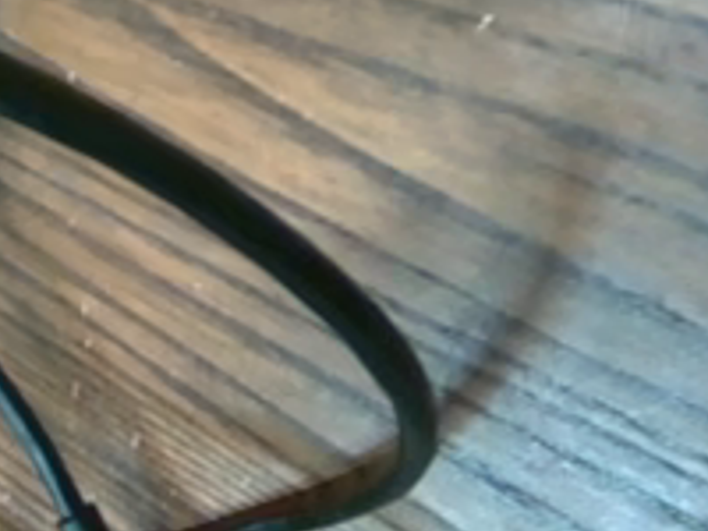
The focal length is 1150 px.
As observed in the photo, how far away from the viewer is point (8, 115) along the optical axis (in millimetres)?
88

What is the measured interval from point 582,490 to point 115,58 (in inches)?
3.14

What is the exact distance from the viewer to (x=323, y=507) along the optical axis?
154mm

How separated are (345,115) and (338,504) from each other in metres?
0.052

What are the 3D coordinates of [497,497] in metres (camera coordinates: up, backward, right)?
(-0.028, -0.142, 0.017)

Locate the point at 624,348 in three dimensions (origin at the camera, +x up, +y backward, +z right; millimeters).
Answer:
(-9, -126, 29)

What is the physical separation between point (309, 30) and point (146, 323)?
53 millimetres

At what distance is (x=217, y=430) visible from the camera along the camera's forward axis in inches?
6.45

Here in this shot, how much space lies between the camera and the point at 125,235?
0.524 feet

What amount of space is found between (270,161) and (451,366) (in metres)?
0.033

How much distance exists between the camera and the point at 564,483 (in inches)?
5.37

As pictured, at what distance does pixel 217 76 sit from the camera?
0.142 meters

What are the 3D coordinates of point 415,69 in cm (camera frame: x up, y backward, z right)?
(2.2, -12.7, 0.7)

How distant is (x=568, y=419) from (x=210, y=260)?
51 millimetres

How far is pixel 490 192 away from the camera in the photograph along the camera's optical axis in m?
0.128

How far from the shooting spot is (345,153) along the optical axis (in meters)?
0.136

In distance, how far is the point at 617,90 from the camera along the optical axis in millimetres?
116
